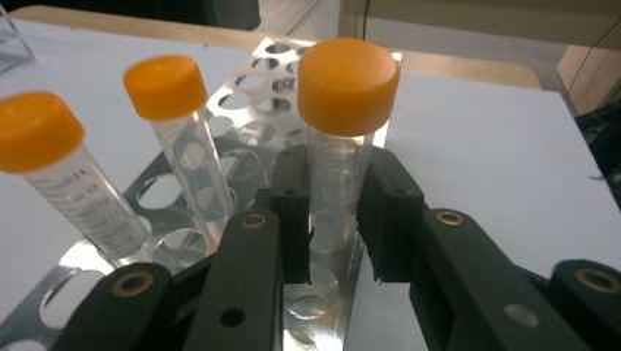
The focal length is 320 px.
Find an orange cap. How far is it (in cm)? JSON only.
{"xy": [163, 82], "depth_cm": 8.4}
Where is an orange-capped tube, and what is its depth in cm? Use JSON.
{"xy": [347, 69], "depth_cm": 5.6}
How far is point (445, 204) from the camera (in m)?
0.22
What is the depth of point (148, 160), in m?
0.25
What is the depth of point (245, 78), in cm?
20.0
